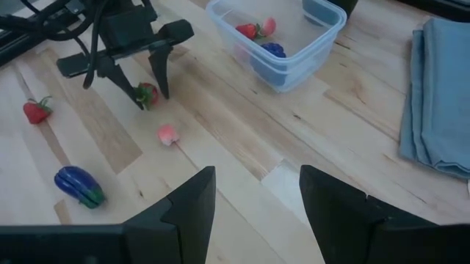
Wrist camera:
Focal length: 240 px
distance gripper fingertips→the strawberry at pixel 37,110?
~42.9 cm
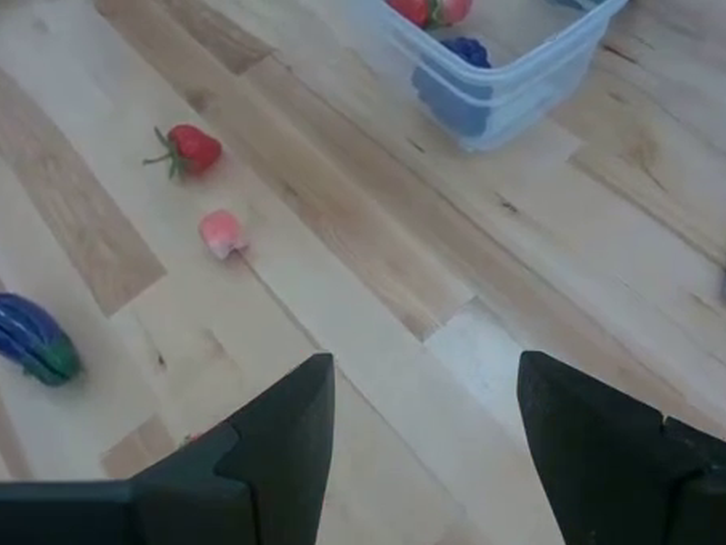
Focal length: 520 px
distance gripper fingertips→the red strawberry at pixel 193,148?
~29.5 cm
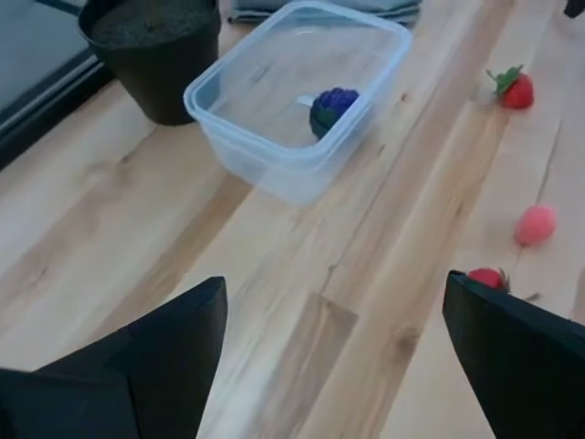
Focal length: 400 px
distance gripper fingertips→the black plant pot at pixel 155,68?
~29.0 cm
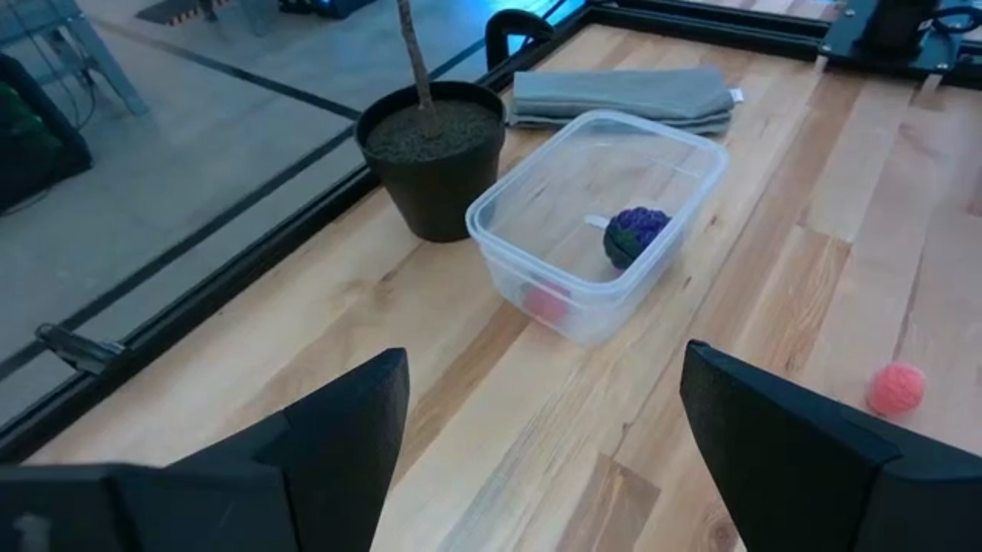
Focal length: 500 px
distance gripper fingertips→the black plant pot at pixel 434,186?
~28.8 cm
